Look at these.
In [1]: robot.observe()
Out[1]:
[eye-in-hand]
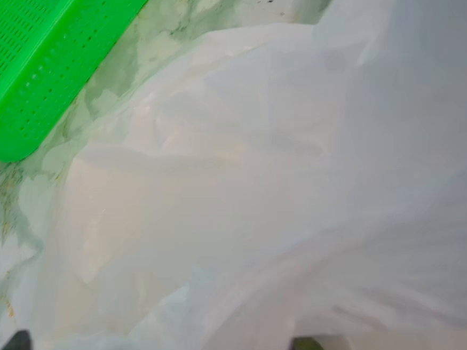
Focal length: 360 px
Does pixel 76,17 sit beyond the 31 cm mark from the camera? No.
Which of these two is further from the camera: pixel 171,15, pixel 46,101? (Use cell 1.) pixel 171,15
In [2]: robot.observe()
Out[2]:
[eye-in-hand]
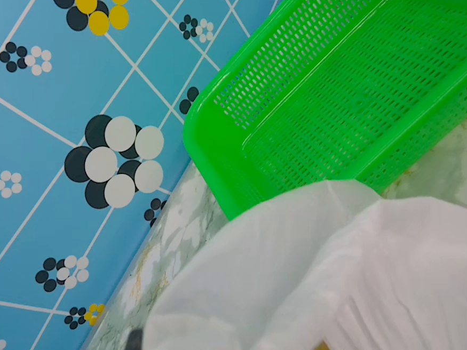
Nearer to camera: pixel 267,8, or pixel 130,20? pixel 130,20
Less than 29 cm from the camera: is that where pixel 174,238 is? No.
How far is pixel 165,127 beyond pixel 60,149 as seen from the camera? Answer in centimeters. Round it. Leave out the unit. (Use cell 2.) 11
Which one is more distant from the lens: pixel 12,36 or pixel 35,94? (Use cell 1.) pixel 12,36
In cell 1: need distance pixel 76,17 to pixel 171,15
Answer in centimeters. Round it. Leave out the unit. 10
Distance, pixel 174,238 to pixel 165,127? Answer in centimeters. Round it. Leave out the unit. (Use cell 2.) 18
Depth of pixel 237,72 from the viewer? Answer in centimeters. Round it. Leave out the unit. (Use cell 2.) 51
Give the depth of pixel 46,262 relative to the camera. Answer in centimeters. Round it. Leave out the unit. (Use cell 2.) 52
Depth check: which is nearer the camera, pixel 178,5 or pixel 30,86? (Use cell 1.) pixel 30,86
